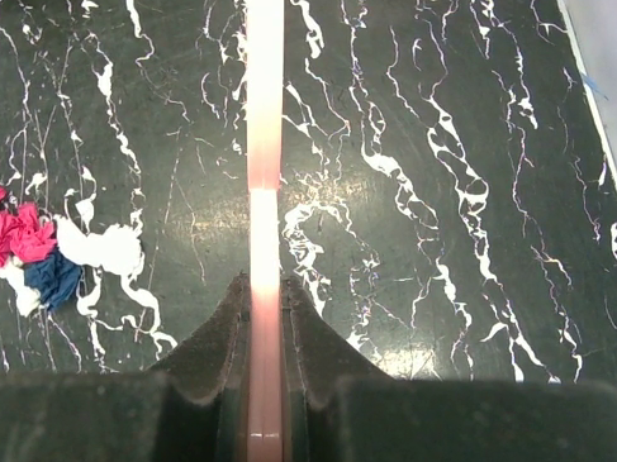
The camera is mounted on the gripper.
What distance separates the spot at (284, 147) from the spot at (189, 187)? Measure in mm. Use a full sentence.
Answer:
The vector from the spot at (284, 147) to the spot at (189, 187) has a length of 84 mm.
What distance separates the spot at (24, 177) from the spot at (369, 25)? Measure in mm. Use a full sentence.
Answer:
The vector from the spot at (24, 177) to the spot at (369, 25) has a length of 314 mm.
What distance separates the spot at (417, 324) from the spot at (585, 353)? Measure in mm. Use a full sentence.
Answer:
The vector from the spot at (417, 324) to the spot at (585, 353) has a length of 134 mm.
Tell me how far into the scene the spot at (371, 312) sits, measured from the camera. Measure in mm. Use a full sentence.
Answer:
From the lens, the spot at (371, 312) is about 400 mm away.
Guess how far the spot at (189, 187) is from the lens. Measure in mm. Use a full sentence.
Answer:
The spot at (189, 187) sits 399 mm from the camera.
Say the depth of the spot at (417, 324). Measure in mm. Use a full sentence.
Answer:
The depth of the spot at (417, 324) is 400 mm.
